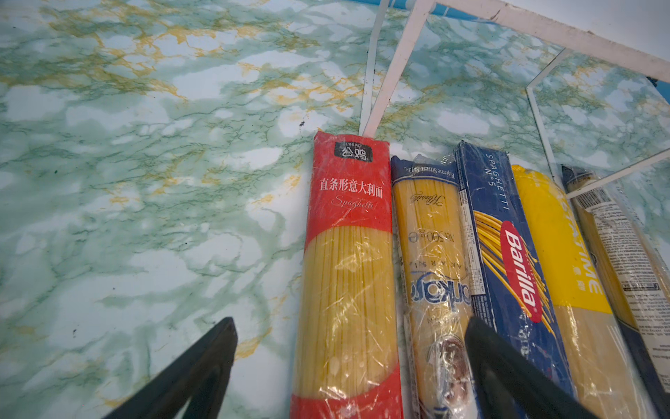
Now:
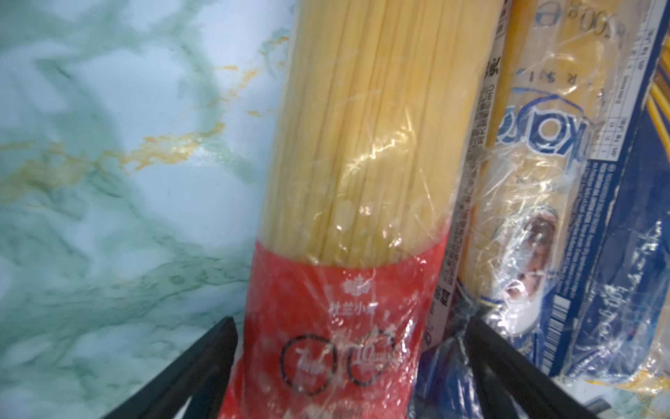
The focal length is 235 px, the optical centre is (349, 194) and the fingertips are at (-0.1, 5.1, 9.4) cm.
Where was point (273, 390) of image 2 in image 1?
out of view
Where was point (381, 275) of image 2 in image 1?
[361, 401]
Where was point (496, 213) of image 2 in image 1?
[424, 344]
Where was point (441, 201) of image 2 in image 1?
[386, 345]
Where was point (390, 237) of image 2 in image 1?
[361, 374]
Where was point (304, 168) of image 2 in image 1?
[312, 344]
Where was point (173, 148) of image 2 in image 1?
[246, 348]
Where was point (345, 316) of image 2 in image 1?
out of view
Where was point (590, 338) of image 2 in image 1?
out of view
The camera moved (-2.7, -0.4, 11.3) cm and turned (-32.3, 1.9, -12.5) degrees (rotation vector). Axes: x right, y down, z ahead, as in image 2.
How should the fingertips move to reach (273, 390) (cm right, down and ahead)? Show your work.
In image 1: out of view, so can't triangulate
Depth by eye ≈ 8.1 cm
Right of the camera ≈ -2.7 cm
Down from the camera ≈ 6.4 cm
From the fingertips = (right, down, depth) - fingertips = (-2.7, 6.4, 8.1) - (-0.1, 5.1, 9.4) = (-2.6, 1.3, -1.3) cm
Between the fingers? maybe
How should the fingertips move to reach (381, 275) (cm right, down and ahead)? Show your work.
In image 1: (361, 401)
Lens distortion: small
Corrected for the turn = (361, 401) rotated by (32.3, -1.9, 12.5) degrees = (329, 230)
Shift in x = 329 - 381 = -52 px
Pixels from centre = 329 - 349 = -20 px
Depth = (focal length · move right - pixels from centre · move ahead) / shift = (235 · (-2.7) - (-20) · 11.3) / (-52) = (-634.5 - (-226)) / (-52) = -408.5 / (-52) = 7.9 cm
Right of the camera ≈ 1.1 cm
Down from the camera ≈ 2.5 cm
From the fingertips = (right, down, depth) - fingertips = (1.1, 2.5, 7.9) - (-0.1, 5.1, 9.4) = (1.2, -2.6, -1.5) cm
Between the fingers? no
